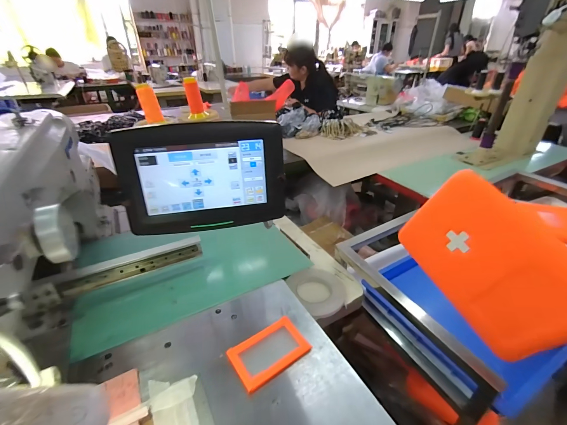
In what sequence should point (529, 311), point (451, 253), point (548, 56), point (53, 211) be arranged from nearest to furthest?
point (53, 211), point (529, 311), point (451, 253), point (548, 56)

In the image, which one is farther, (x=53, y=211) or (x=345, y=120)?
(x=345, y=120)

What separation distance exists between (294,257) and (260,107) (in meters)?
0.893

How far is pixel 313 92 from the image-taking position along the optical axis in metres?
1.936

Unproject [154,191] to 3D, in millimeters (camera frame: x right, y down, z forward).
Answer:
(-163, -27, 354)

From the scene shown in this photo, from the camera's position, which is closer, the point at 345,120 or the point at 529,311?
the point at 529,311

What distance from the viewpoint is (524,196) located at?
1.906 m

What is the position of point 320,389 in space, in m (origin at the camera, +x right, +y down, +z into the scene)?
(0.047, 0.227, 0.358)

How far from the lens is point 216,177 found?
367 millimetres

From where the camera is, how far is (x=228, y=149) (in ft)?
1.167

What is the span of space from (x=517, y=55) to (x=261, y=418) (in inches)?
58.12

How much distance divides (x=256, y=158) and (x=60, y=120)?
54.3 cm

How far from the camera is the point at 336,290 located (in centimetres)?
63.9

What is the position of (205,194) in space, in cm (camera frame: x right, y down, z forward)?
(-10.3, -2.3, 36.9)

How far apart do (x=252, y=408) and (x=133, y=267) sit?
1.026 ft

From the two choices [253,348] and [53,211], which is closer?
[53,211]

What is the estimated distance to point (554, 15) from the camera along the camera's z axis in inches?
40.24

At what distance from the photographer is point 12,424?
135mm

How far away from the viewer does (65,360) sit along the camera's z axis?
395 mm

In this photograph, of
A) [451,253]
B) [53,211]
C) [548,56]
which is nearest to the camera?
[53,211]

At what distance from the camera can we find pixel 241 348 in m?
0.398

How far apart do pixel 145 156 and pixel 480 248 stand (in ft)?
1.590

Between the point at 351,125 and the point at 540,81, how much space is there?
0.810 meters
